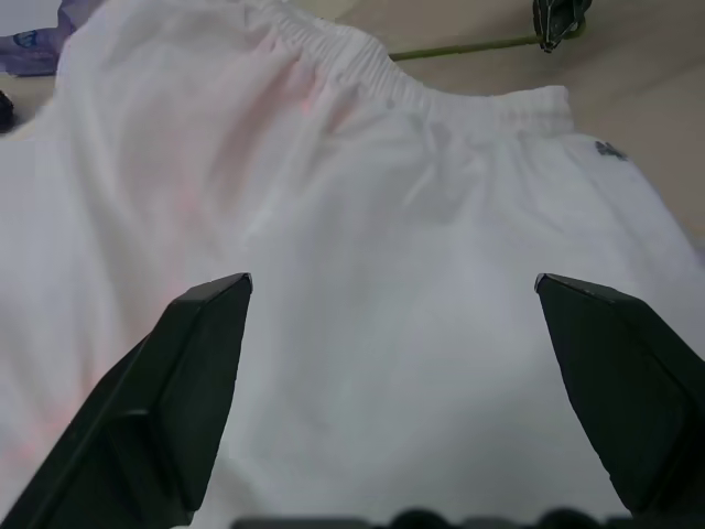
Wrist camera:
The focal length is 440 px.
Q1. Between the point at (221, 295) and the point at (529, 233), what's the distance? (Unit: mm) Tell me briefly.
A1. Roughly 157 millimetres in a straight line.

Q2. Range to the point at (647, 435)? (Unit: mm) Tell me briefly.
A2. The point at (647, 435) sits about 68 millimetres away.

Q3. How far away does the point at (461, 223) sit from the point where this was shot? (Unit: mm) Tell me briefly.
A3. It's about 203 millimetres away.

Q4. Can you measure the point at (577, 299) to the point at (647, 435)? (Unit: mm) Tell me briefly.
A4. Around 29 millimetres.

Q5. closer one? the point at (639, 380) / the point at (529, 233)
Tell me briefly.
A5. Should be the point at (639, 380).

